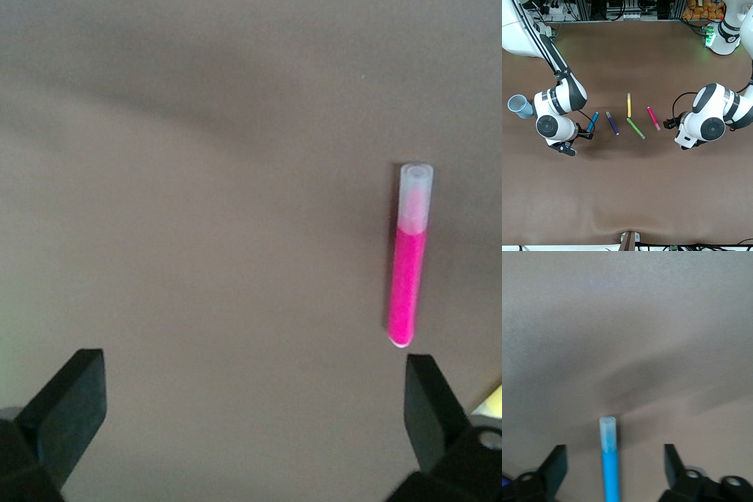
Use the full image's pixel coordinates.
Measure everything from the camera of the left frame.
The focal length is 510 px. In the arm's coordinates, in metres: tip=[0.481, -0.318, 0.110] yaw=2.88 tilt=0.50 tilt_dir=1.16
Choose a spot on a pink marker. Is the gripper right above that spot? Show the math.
Pink marker: at (409, 255)
Spot straight below the gripper: (284, 185)
Error right in the image ≈ 0.067 m
Error up in the image ≈ -0.038 m
Image right, in the arm's axes = (cos(yaw), sin(yaw)) = (cos(2.88), sin(2.88)) = (-0.966, 0.259)
Image up, in the arm's axes = (-sin(yaw), cos(yaw)) = (-0.259, -0.966)
Move = error right * image right + error up * image up = 0.067 * (-0.966, 0.259) + (-0.038) * (-0.259, -0.966) = (-0.055, 0.054) m
New position = tip + move = (0.481, -0.318) + (-0.055, 0.054) = (0.426, -0.264) m
Length of the move = sqrt((-0.055)^2 + 0.054^2) = 0.077 m
Lined up (within 0.02 m)? 0.077 >= 0.02, so no
